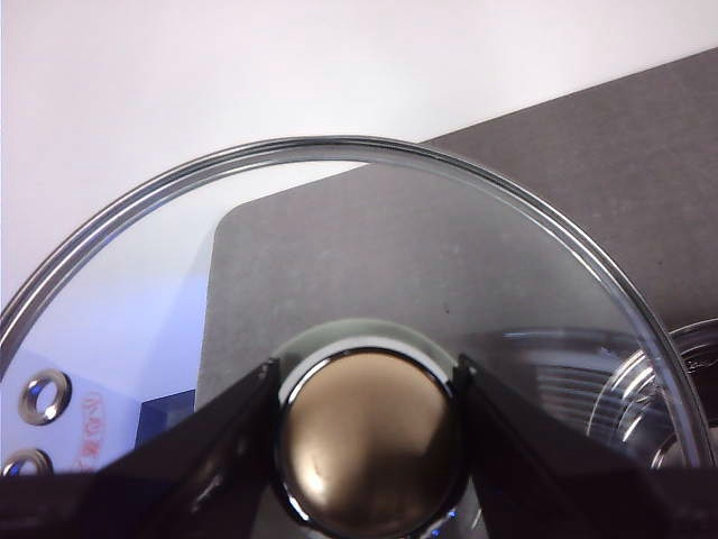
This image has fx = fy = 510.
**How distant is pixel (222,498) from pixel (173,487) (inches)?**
0.7 inches

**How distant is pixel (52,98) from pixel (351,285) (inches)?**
18.3 inches

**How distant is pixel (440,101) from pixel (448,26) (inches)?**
4.2 inches

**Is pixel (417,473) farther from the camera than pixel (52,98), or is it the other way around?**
pixel (52,98)

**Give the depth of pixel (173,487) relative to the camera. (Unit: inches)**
2.9 inches

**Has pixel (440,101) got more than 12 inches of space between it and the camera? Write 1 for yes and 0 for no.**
1

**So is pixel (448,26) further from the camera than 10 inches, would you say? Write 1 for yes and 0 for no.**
1

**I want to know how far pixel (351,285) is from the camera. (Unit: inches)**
25.7 inches

